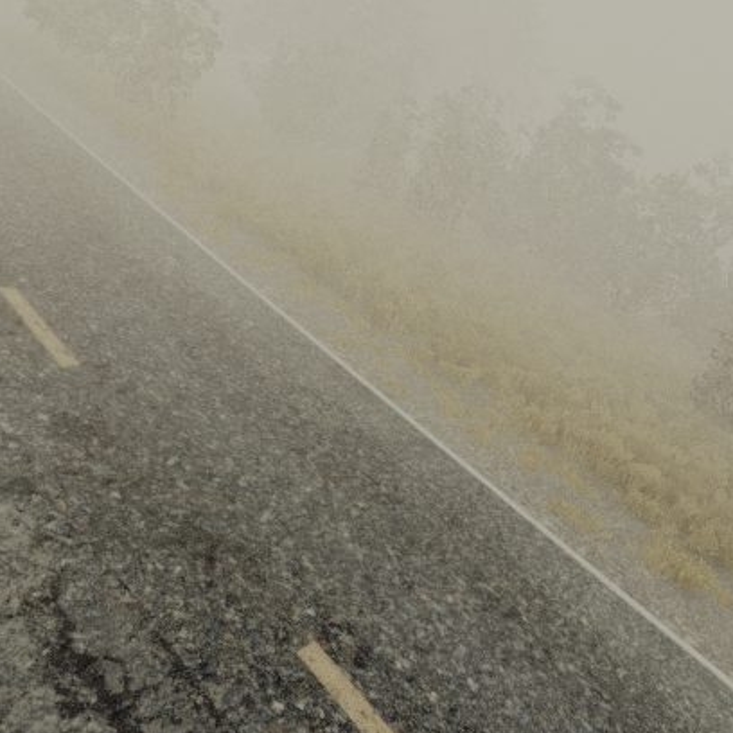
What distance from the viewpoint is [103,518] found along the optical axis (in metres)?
4.36

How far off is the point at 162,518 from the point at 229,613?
949mm

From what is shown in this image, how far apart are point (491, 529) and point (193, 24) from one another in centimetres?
1663

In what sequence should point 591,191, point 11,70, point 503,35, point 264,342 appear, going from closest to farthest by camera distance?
point 264,342 → point 11,70 → point 591,191 → point 503,35

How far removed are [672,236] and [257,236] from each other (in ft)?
53.7

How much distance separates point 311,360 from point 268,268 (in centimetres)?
361

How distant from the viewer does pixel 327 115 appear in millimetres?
26493

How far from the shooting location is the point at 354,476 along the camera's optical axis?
235 inches

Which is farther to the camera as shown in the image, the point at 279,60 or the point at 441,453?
the point at 279,60

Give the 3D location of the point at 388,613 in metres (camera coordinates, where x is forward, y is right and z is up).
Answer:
(4.53, 0.20, -1.93)

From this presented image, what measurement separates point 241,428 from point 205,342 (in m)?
1.72

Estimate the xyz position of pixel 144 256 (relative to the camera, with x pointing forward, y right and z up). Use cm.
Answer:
(878, -317, 161)

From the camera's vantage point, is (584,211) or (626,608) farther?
(584,211)

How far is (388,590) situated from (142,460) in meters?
2.29

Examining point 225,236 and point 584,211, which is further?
point 584,211

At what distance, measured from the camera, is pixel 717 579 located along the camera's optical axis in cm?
754

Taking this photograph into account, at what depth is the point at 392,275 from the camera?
42.3 feet

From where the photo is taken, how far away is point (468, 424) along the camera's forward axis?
855 cm

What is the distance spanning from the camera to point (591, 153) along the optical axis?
21.1m

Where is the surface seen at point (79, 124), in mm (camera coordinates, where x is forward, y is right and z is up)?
(14687, -6802, 5838)

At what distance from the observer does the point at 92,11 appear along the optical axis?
56.6 ft

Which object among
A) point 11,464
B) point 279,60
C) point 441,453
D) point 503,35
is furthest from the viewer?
point 503,35

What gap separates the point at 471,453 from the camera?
7942 millimetres
